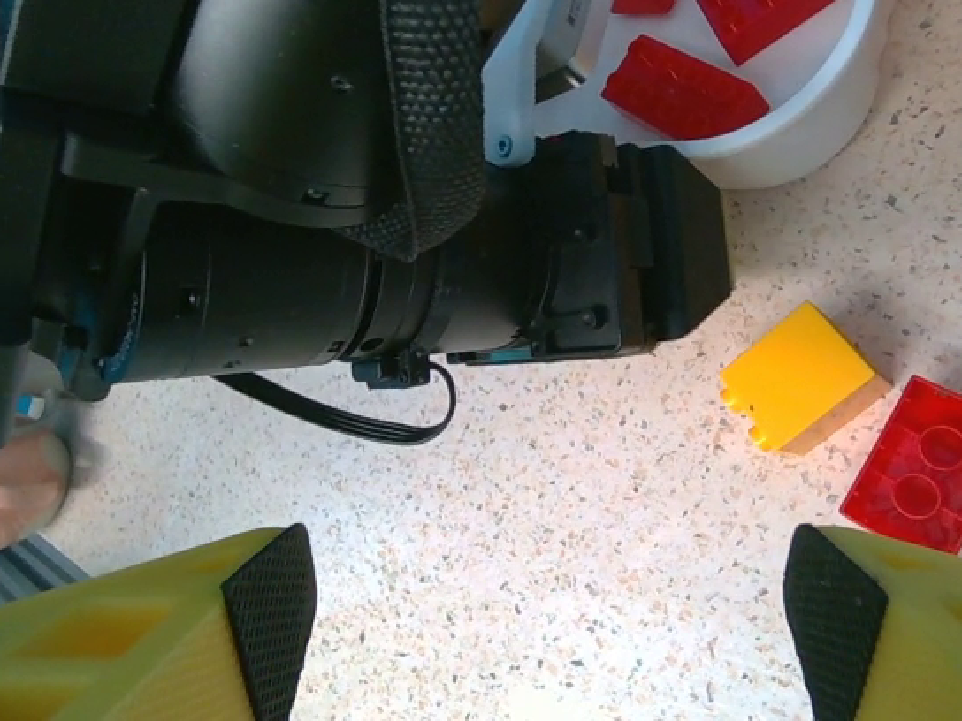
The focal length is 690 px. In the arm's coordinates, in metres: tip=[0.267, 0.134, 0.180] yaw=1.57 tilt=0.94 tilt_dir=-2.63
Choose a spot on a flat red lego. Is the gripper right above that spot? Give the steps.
Flat red lego: at (934, 463)
Where the gripper would land: (842, 539)
Gap right in the image ≈ 0.033 m
Gap up in the image ≈ 0.021 m
Image right, in the arm's axes = (cos(yaw), sin(yaw)) = (cos(1.57), sin(1.57)) = (0.001, 1.000)
Image up, in the arm's axes = (-sin(yaw), cos(yaw)) = (-1.000, 0.001)
Move = gap right * image right + gap up * image up = 0.033 * (0.001, 1.000) + 0.021 * (-1.000, 0.001) = (-0.021, 0.033) m
Target = tip + move = (0.267, 0.134) + (-0.021, 0.033) = (0.246, 0.167) m
Distance to move = sqrt((-0.021)^2 + 0.033^2) = 0.039 m
Lined up (within 0.02 m)? 0.039 >= 0.02, so no
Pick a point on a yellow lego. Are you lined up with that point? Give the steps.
Yellow lego: at (800, 379)
Where the gripper would land: (842, 539)
Gap right in the image ≈ 0.001 m
Gap up in the image ≈ 0.049 m
Image right, in the arm's axes = (cos(yaw), sin(yaw)) = (cos(1.57), sin(1.57)) = (0.001, 1.000)
Image up, in the arm's axes = (-sin(yaw), cos(yaw)) = (-1.000, 0.001)
Move = gap right * image right + gap up * image up = 0.001 * (0.001, 1.000) + 0.049 * (-1.000, 0.001) = (-0.049, 0.001) m
Target = tip + move = (0.267, 0.134) + (-0.049, 0.001) = (0.218, 0.135) m
Distance to move = sqrt((-0.049)^2 + 0.001^2) = 0.049 m
Lined up (within 0.02 m)? 0.049 >= 0.02, so no
